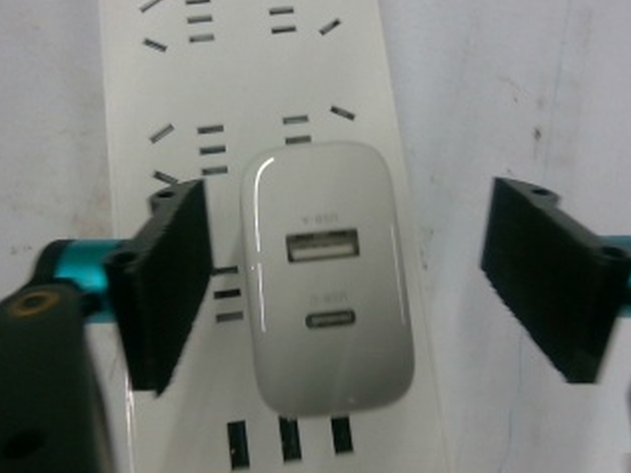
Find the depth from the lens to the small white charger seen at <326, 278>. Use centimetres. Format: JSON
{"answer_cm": 7.5}
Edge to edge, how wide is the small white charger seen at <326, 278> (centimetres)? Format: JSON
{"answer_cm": 2.8}
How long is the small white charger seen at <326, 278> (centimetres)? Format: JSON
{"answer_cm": 4.8}
